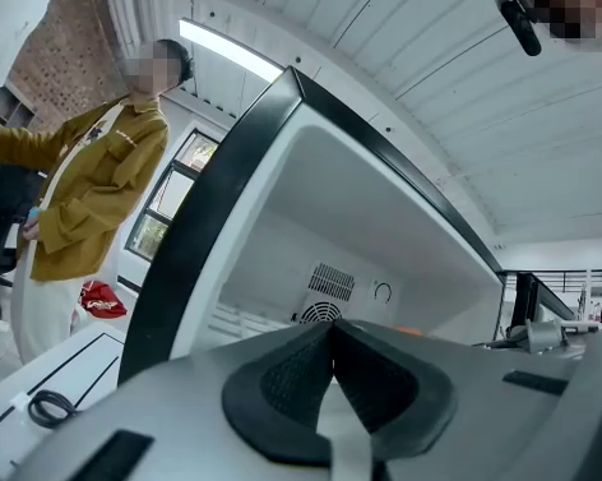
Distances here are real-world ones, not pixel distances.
| dist pixel (381, 176) to pixel (308, 58) | 78.5 inches |
| closer: pixel (427, 234) or pixel (273, 263) | pixel (427, 234) |
| depth at pixel (388, 125) | 66.1 inches |
| front-most of pixel (381, 176), pixel (308, 58) | pixel (381, 176) |
| farther of pixel (417, 96) and pixel (333, 305) | pixel (417, 96) |
| pixel (427, 234) → pixel (273, 263) length | 8.6 inches |
